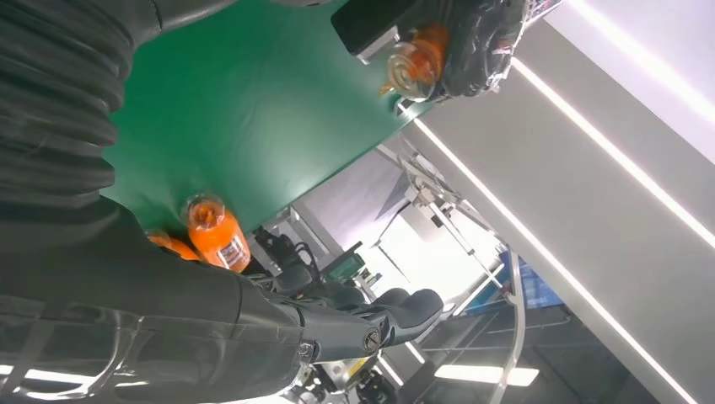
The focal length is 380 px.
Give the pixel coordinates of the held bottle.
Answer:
[411, 57]

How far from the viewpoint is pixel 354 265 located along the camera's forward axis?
6.451ft
